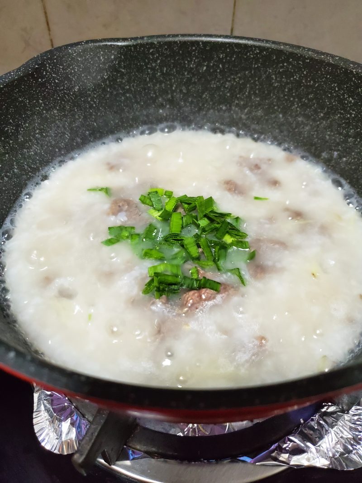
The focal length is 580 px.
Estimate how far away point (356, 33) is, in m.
0.508
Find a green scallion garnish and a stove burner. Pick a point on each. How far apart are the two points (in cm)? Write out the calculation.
Green scallion garnish: at (183, 241), depth ≈ 37.9 cm
Stove burner: at (176, 445), depth ≈ 34.7 cm
Gap in the image plane ≈ 12.3 cm
Depth gap = 37.9 − 34.7 = 3.2 cm
Total distance = √(gap in the image plane² + depth gap²) = √(12.3² + 3.2²) = 12.7 cm
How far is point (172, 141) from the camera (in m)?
0.482
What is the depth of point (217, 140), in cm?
48.4
